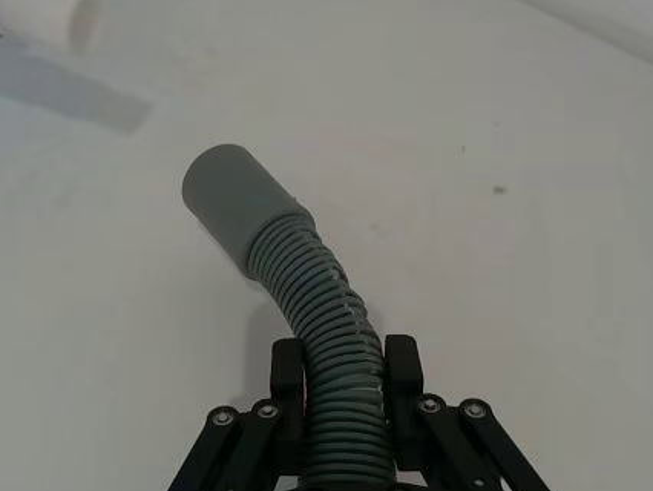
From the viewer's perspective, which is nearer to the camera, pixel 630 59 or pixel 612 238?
pixel 612 238

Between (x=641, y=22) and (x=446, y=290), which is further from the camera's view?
(x=641, y=22)

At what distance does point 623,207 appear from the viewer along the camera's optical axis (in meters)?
0.257

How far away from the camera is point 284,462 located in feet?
0.482

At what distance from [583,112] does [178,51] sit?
0.198 meters

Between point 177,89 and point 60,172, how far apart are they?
0.222 feet

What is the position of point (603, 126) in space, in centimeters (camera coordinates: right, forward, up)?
(13.0, 28.8, 5.5)

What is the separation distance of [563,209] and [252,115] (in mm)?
141

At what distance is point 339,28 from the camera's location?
1.057 ft

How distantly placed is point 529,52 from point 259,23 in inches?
5.53

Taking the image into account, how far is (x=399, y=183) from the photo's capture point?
257mm

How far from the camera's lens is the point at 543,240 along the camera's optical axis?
0.244 metres

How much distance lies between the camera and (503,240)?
24.2 cm

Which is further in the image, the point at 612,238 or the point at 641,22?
the point at 641,22

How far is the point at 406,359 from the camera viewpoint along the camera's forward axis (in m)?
0.161

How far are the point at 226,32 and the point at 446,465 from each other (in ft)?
0.820

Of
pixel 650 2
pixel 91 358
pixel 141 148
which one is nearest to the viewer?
pixel 91 358

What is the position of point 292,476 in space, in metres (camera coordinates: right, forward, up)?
(-0.009, 0.148, -0.058)

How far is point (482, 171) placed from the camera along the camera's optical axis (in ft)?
0.869

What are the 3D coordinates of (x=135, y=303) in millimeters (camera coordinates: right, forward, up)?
(-68, 213, -21)

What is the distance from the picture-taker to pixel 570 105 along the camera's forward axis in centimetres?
29.6

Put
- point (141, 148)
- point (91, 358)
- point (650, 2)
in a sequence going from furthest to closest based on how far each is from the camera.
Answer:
point (650, 2), point (141, 148), point (91, 358)

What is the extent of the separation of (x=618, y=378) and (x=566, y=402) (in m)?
0.023
